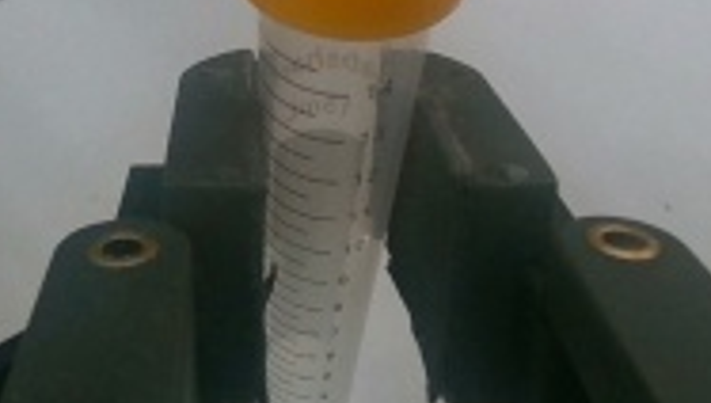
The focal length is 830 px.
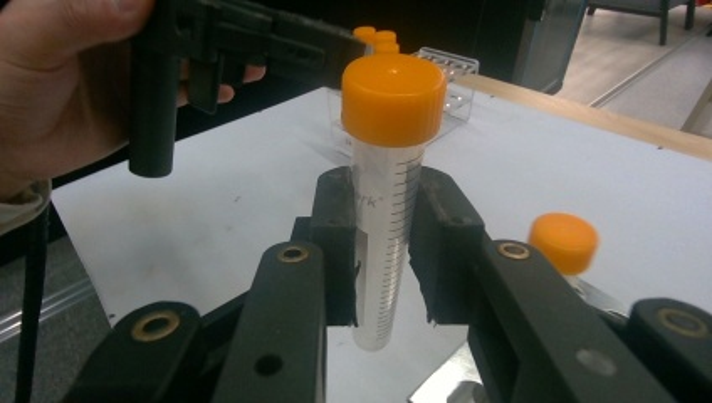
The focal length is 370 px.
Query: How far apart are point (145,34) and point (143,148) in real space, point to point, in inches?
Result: 3.3
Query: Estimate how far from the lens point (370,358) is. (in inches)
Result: 8.8
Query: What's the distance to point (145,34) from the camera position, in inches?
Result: 6.2
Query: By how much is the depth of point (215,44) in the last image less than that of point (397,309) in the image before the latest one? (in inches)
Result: 2.8
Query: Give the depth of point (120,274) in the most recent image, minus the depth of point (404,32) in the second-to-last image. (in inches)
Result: 8.6
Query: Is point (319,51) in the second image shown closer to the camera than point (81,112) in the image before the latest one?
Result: Yes
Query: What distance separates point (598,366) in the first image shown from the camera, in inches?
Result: 2.6
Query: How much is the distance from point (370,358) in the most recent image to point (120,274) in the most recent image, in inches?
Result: 8.1
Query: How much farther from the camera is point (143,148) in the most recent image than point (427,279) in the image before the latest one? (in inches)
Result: 5.3
